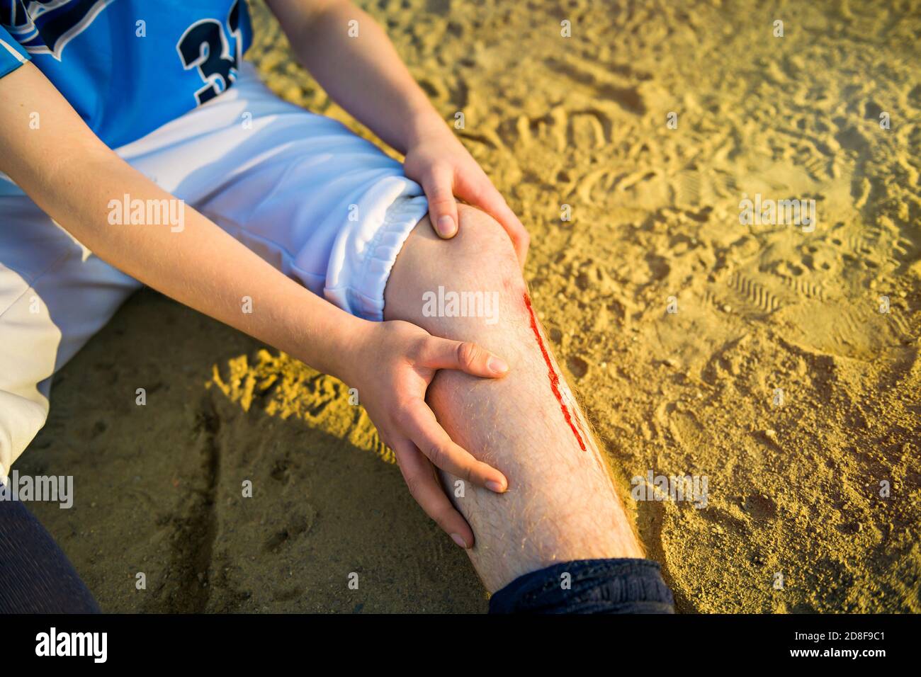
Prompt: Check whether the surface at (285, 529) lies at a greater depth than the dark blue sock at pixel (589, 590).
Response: yes

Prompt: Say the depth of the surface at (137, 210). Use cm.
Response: 69.3 cm

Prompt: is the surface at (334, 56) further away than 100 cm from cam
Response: no

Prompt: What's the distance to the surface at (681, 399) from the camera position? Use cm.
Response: 83.2 cm

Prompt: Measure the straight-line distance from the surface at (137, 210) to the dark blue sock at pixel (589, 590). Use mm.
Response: 398 mm

